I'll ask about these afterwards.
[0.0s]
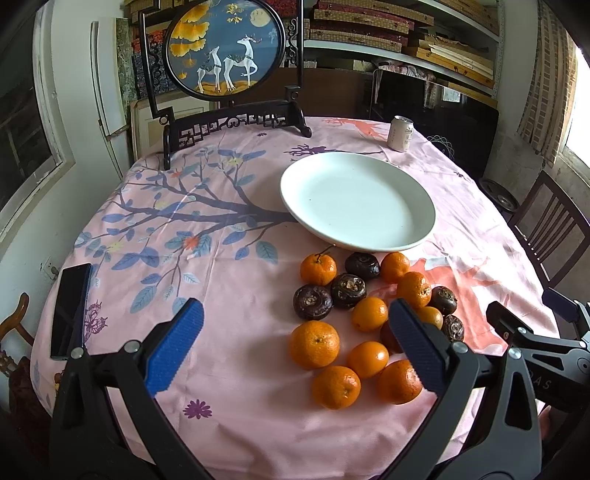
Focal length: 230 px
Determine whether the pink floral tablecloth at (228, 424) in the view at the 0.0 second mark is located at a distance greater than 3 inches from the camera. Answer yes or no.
yes

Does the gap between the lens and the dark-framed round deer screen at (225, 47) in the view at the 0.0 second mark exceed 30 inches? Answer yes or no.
no

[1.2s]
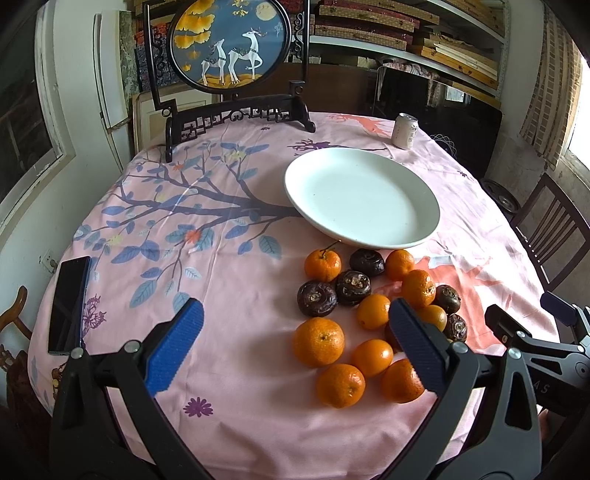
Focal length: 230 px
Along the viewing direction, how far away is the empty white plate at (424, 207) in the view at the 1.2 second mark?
13.1 inches

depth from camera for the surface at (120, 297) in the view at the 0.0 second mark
8.9 inches

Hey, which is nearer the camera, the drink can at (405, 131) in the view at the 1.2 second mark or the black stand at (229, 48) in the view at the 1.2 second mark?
the black stand

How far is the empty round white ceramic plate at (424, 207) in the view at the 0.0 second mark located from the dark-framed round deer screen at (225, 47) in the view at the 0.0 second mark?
22.0 inches

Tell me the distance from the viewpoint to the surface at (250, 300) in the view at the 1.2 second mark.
9.3 inches

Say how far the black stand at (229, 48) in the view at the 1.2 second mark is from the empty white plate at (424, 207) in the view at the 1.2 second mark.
21.5 inches

